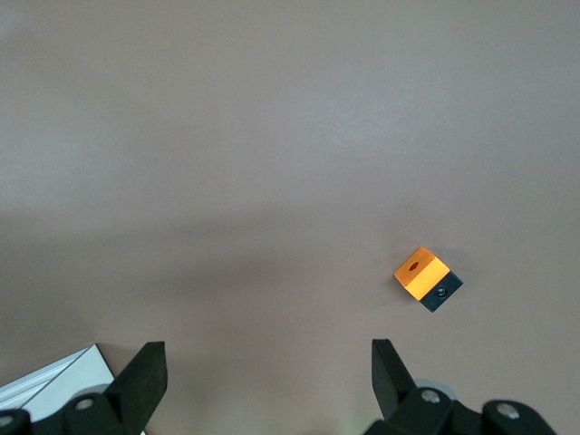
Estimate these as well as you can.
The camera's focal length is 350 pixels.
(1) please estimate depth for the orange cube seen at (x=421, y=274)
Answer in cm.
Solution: 56.0 centimeters.
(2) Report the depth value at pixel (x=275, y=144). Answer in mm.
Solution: Around 606 millimeters.
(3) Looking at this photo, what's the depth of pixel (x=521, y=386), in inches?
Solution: 26.1 inches, roughly.
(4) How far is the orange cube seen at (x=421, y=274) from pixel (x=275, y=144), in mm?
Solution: That's roughly 325 millimeters.
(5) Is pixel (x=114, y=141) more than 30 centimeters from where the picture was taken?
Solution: yep
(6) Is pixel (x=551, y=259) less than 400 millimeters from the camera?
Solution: nope
